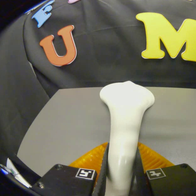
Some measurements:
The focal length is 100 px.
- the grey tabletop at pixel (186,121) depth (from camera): 14cm.
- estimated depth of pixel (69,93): 32cm.
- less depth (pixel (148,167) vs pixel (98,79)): Pixel (148,167).
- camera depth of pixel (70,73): 62cm.
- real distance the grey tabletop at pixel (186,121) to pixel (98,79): 53cm.
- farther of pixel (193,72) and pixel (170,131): Pixel (193,72).
